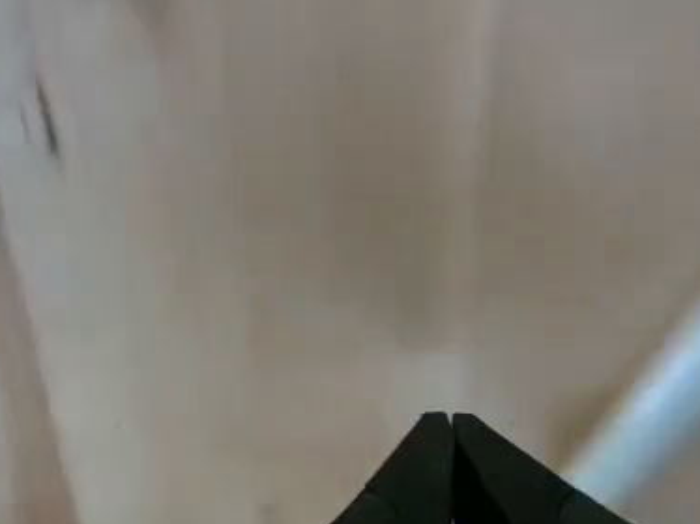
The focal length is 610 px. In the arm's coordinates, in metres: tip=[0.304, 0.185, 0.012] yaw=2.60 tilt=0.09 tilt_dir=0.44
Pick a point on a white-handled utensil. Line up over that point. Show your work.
White-handled utensil: at (693, 371)
Spot straight below the gripper: (451, 386)
Error right in the image ~ 0.049 m
Error up in the image ~ 0.004 m
Image right, in the arm's axes = (cos(yaw), sin(yaw)) = (cos(2.60), sin(2.60)) = (-0.857, 0.516)
Image up, in the arm's axes = (-sin(yaw), cos(yaw)) = (-0.516, -0.857)
Move = error right * image right + error up * image up = 0.049 * (-0.857, 0.516) + 0.004 * (-0.516, -0.857) = (-0.044, 0.022) m
Goal = tip + move = (0.304, 0.185) + (-0.044, 0.022) = (0.260, 0.207) m
Length of the move = sqrt((-0.044)**2 + 0.022**2) = 0.049 m
Lined up before moving (within 0.02 m)? 0.049 >= 0.02, so no
